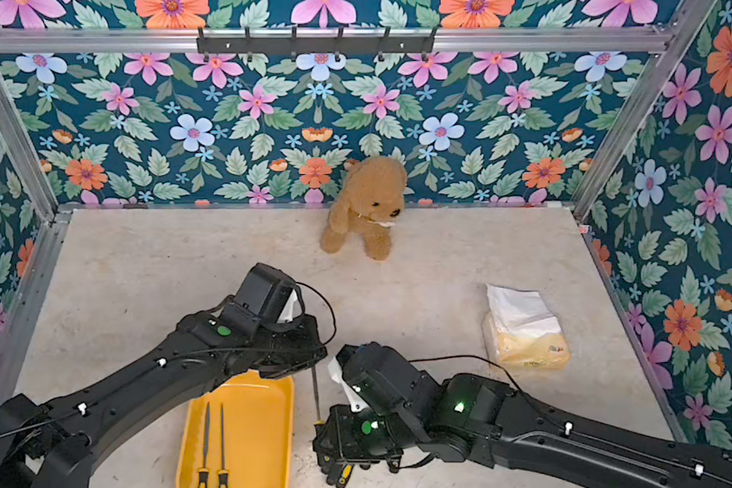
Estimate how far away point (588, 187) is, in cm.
119.8
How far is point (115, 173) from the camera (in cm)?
119.7
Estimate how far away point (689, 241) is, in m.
0.944
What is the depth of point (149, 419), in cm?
54.4
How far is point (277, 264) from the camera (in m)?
1.141
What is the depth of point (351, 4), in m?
0.921
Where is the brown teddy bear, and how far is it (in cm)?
(369, 203), 101.8 cm
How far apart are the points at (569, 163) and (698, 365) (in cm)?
46.6
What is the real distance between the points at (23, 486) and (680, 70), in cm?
115.9
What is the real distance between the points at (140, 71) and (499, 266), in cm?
79.5
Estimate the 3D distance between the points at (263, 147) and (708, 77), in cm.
77.6
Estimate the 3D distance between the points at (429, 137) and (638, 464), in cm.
79.7
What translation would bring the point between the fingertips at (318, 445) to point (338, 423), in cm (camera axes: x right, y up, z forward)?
1.9, 5.7, -9.0
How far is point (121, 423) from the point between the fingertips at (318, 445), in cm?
34.3
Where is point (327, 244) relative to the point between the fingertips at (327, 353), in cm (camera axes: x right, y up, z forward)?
2.2, 17.3, 29.9
